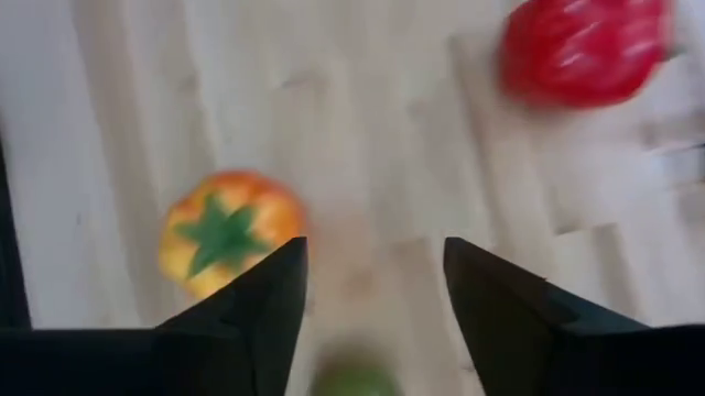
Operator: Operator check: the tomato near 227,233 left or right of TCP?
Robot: Left
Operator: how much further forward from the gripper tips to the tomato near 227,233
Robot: 2.7 in
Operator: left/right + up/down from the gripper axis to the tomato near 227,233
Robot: 2.9 in left, then 1.1 in down
